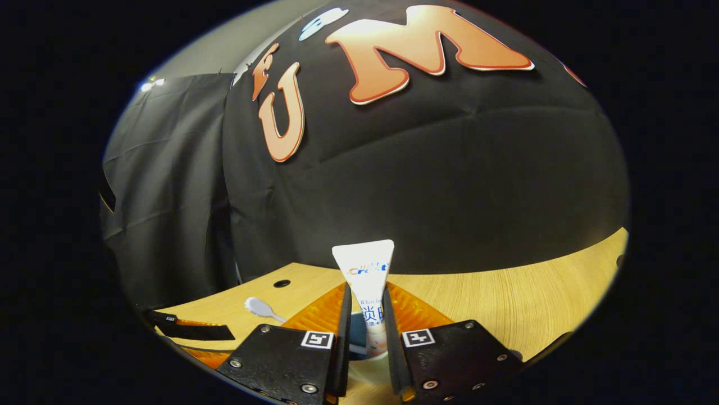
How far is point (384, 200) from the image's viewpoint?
308mm

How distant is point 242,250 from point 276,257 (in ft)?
0.643

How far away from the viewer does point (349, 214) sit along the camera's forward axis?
0.370 metres

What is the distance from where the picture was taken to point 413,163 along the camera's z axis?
0.832ft

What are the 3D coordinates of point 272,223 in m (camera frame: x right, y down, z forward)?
(-0.325, 0.065, 0.592)

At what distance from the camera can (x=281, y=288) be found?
405 mm

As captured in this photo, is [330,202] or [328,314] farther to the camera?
[330,202]

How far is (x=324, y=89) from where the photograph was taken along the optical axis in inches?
11.39

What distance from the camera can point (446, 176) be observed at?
0.760 feet

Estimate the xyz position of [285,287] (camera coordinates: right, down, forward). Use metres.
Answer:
(-0.209, 0.246, 0.412)

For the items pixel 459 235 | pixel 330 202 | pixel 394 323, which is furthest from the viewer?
pixel 330 202

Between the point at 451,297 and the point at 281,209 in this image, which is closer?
the point at 451,297

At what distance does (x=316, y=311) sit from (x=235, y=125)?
0.890m

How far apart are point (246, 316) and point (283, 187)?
42.0 cm

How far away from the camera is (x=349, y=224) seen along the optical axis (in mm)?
380

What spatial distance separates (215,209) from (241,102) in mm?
584

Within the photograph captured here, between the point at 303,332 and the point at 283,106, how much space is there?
0.538 m

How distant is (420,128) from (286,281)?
53.2cm

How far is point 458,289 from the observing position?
240mm

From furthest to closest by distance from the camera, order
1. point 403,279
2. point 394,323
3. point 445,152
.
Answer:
1. point 403,279
2. point 445,152
3. point 394,323

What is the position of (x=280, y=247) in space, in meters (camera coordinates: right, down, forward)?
(-0.300, 0.165, 0.601)

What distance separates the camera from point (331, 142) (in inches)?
12.95
